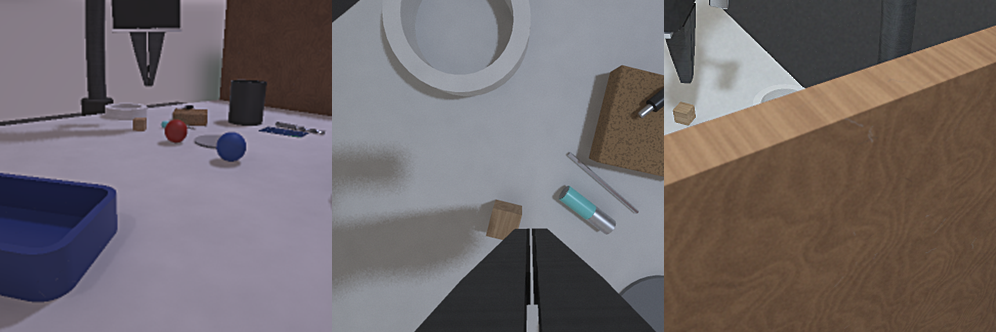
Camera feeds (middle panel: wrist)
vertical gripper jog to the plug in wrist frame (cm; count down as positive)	-8
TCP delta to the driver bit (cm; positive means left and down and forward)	-6, -1, 8
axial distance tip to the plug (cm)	5
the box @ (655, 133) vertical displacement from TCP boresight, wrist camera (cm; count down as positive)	-5
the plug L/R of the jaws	right
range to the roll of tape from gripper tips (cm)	15
